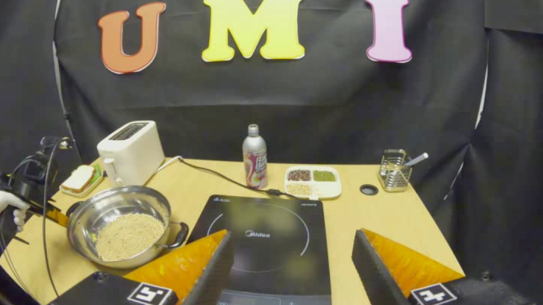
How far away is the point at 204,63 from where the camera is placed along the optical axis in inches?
30.00

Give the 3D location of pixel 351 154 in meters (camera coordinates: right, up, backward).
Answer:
(0.292, -0.011, -0.860)

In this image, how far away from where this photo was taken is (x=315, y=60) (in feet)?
2.373

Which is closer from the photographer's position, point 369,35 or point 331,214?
point 331,214

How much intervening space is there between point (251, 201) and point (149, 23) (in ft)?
2.623

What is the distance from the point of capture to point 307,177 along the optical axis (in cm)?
71.3

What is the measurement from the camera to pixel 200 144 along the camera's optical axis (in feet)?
2.929

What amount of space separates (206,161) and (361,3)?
819mm

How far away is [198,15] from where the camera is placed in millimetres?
692

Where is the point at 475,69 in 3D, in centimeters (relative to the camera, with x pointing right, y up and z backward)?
(75.0, 34.3, -61.0)

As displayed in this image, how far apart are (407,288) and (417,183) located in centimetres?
99.5

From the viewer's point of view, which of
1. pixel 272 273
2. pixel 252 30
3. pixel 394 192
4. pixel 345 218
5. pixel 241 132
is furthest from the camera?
pixel 241 132

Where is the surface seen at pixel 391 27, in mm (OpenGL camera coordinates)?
(381, 458, -623)

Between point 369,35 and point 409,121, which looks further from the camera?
point 409,121

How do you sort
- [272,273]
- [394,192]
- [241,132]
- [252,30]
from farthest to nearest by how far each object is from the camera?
[241,132]
[252,30]
[394,192]
[272,273]

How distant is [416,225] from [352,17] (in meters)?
0.720

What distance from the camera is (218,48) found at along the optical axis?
0.737 metres

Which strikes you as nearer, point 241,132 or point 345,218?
point 345,218

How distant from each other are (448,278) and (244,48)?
0.818m

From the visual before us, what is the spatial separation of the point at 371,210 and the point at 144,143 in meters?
0.682

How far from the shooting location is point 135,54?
0.756m

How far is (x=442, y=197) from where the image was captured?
920 millimetres

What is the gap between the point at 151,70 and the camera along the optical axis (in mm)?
780
